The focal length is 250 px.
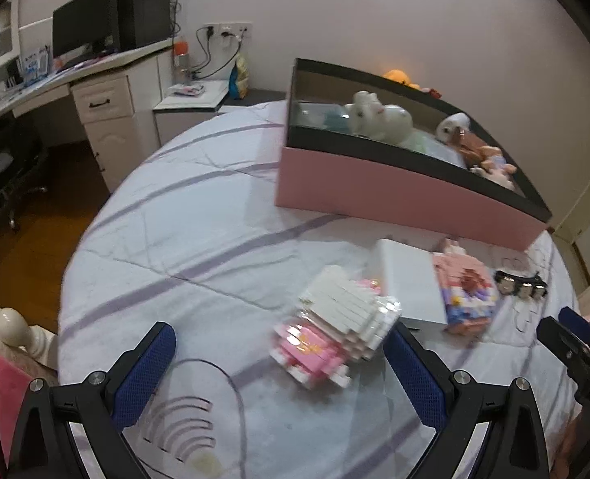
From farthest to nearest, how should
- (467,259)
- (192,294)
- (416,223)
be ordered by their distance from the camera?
1. (416,223)
2. (467,259)
3. (192,294)

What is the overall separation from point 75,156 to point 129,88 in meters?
1.207

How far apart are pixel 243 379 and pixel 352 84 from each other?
0.344m

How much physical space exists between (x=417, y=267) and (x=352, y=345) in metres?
0.062

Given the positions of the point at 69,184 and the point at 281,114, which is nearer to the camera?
the point at 281,114

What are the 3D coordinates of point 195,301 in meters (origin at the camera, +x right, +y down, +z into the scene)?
(-0.047, 0.029, 0.110)

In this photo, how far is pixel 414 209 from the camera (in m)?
0.159

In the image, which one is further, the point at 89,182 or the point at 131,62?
the point at 89,182

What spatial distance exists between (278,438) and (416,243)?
0.145 meters

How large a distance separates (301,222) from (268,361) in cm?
8.5

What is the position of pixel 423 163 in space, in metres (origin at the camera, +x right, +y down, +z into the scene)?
(0.078, -0.046, 0.132)

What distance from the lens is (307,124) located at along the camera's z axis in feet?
0.455

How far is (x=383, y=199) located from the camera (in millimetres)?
154

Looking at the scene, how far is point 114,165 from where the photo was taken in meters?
0.888

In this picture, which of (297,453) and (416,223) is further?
(416,223)

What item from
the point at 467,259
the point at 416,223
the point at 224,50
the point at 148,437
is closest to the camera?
the point at 148,437

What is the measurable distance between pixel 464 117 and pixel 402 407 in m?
0.367

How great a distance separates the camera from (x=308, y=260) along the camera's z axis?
13.6 centimetres

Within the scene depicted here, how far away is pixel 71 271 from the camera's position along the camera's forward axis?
0.105m

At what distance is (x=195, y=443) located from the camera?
6.9 centimetres

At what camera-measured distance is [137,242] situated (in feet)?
0.407

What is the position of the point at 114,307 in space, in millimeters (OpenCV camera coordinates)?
(-89, 33, 98)

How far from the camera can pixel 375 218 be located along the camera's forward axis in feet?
0.549
